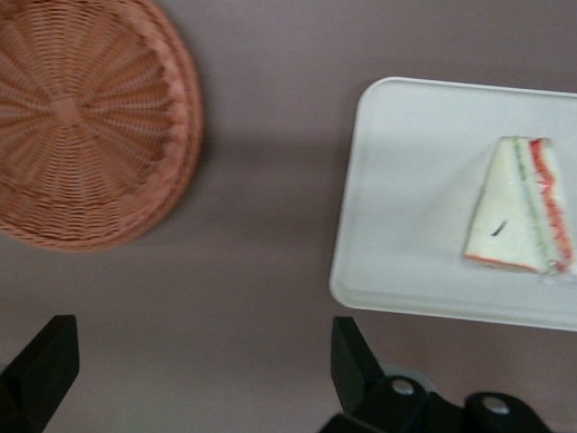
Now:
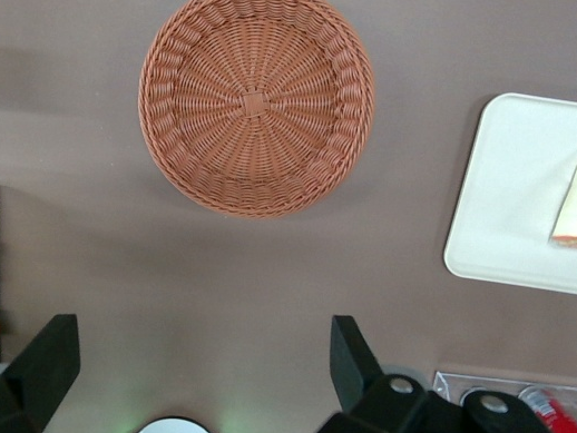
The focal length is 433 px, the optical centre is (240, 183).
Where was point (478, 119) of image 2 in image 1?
[355, 112]
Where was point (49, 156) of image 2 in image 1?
out of view
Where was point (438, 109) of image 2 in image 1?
[303, 102]
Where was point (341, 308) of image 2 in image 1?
[217, 347]
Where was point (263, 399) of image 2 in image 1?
out of view
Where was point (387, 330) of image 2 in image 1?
[274, 370]
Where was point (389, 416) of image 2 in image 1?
on the gripper
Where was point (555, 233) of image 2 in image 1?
[468, 250]
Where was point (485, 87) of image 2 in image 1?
[360, 70]
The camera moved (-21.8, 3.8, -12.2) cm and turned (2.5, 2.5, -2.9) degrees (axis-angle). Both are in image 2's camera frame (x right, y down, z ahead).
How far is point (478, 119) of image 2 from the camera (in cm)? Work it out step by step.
In image 1: (355, 112)
Lens distortion: small
With the camera's turn undone = (355, 112) rotated by (-2.5, -2.5, 2.9) degrees = (337, 137)
Shift in x = 337 - 478 = -141 px
Pixels from centre = 337 - 240 = 97 px
Depth = (focal length * move right - pixels from centre * move ahead) / shift = (433 * (-21.8) - 97 * (-12.2)) / (-141) = (-9439.4 - (-1183.4)) / (-141) = -8256 / (-141) = 58.6 cm
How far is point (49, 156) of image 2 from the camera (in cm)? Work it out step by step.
In image 1: out of view, so can't triangulate
Depth: about 62.0 cm
